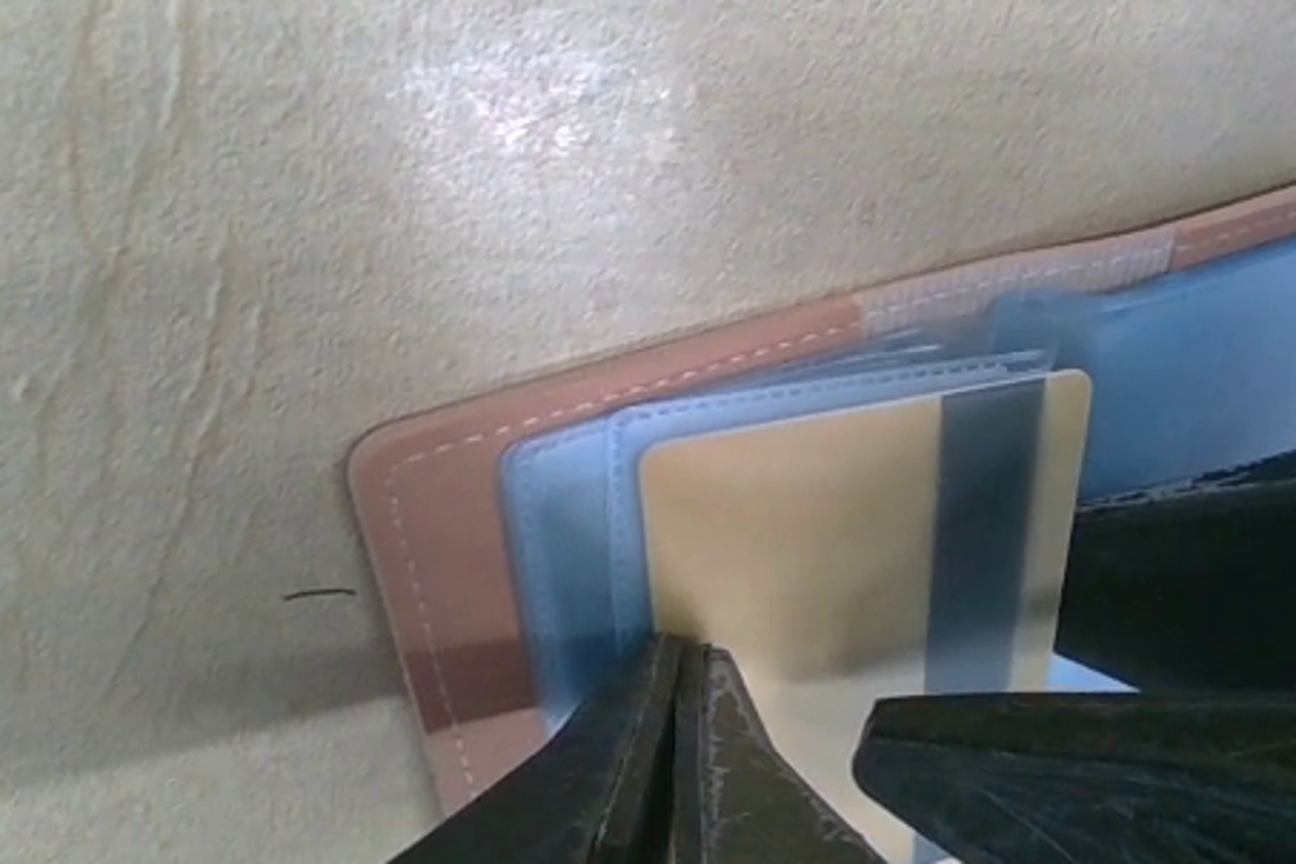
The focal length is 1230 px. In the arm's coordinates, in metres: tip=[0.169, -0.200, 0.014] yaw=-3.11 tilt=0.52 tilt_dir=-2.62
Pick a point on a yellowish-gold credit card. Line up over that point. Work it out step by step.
Yellowish-gold credit card: pixel (831, 542)
Spot straight below the gripper: (648, 620)
Error right in the picture ~ 0.020 m
Error up in the picture ~ 0.012 m
Picture right, in the arm's axes = (cos(yaw), sin(yaw)) = (cos(-3.11), sin(-3.11)) = (-1.000, -0.032)
Picture up, in the arm's axes = (-sin(yaw), cos(yaw)) = (0.032, -1.000)
Move = error right * picture right + error up * picture up = 0.020 * (-1.000, -0.032) + 0.012 * (0.032, -1.000) = (-0.020, -0.013) m
New position = tip + move = (0.169, -0.200) + (-0.020, -0.013) = (0.149, -0.213) m
Distance to move = sqrt((-0.020)**2 + (-0.013)**2) = 0.024 m
Lined up to begin with (within 0.02 m)? 0.024 >= 0.02, so no
